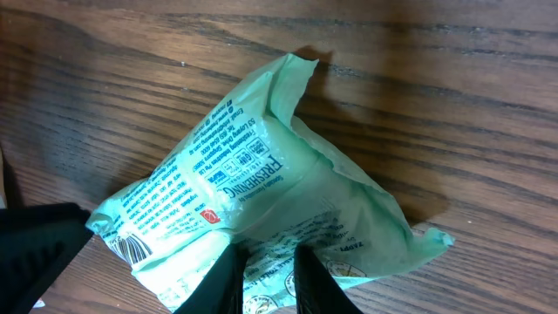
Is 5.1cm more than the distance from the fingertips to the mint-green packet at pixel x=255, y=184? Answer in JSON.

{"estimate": true}

